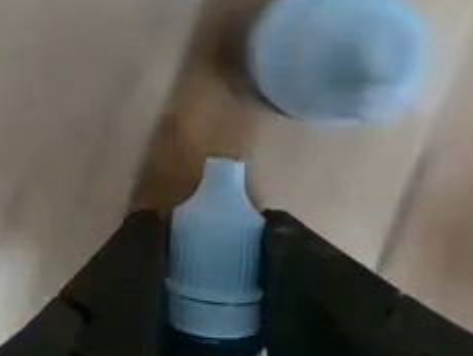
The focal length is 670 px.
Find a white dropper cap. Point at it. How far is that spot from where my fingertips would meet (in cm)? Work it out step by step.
Where the fingertips would meet: at (215, 236), depth ~ 10.9 cm
White dropper cap: at (214, 295), depth ~ 9.5 cm
Forward = object depth - fingertip depth = 9.5 - 10.9 = -1.4 cm
Right of the fingertips ~ -0.1 cm
Down from the fingertips ~ 0.6 cm
Straight-line distance = sqrt(forward**2 + right**2 + down**2) = sqrt((-1.4)**2 + (-0.1)**2 + 0.6**2) = 1.5 cm
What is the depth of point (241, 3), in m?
0.108
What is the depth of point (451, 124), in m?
0.112
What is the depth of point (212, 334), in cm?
9.4
